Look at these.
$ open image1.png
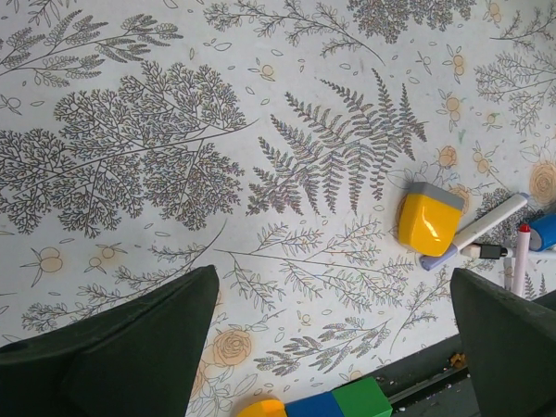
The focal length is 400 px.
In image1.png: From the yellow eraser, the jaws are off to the left as seen in the photo.
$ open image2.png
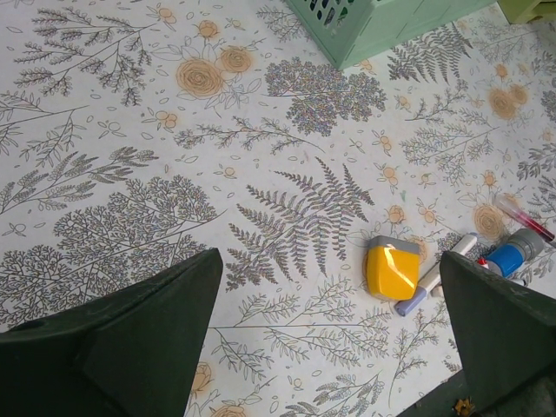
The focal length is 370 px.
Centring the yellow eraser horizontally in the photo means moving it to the left.
